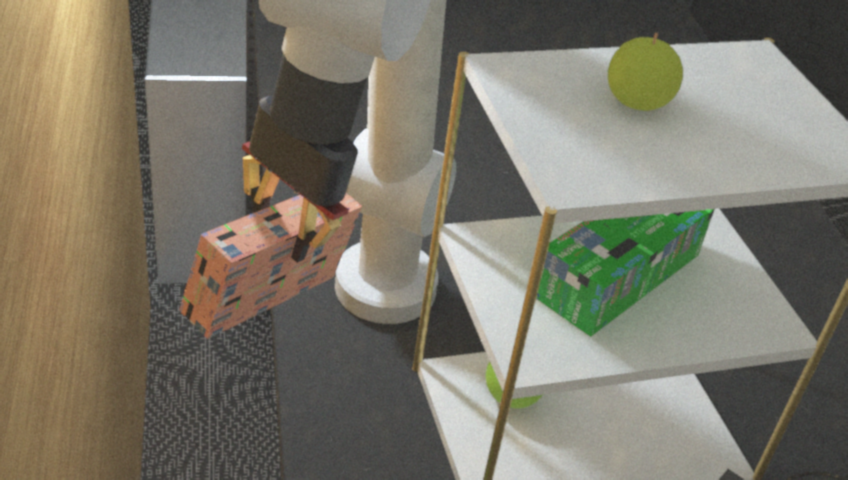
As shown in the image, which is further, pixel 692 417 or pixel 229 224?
pixel 692 417

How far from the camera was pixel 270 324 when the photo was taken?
2.45m

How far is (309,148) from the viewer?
91.5 cm

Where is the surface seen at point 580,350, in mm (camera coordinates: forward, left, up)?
(1035, -149, -105)

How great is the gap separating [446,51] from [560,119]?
0.95 metres

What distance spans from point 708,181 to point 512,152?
0.17m

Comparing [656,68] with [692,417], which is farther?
[692,417]

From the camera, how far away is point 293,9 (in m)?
0.84

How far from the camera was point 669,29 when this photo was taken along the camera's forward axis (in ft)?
6.65

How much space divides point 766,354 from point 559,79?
1.104 ft

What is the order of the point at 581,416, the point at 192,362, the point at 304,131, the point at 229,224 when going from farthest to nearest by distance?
1. the point at 192,362
2. the point at 581,416
3. the point at 229,224
4. the point at 304,131

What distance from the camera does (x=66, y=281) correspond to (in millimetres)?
1131

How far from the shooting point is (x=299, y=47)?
2.825 ft

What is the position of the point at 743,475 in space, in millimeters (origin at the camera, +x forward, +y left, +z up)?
(1208, -354, -261)

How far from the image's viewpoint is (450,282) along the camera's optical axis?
4.668ft

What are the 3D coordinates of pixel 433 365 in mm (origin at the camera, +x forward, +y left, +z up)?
(1285, -11, -148)

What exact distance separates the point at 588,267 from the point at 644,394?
32.0 cm

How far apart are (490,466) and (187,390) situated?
1347mm

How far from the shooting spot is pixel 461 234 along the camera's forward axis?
3.767ft

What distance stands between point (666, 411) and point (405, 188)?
400 millimetres

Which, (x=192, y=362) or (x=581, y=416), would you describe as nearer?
(x=581, y=416)

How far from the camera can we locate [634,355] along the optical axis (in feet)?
3.40

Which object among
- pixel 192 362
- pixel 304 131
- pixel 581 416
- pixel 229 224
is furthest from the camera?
pixel 192 362
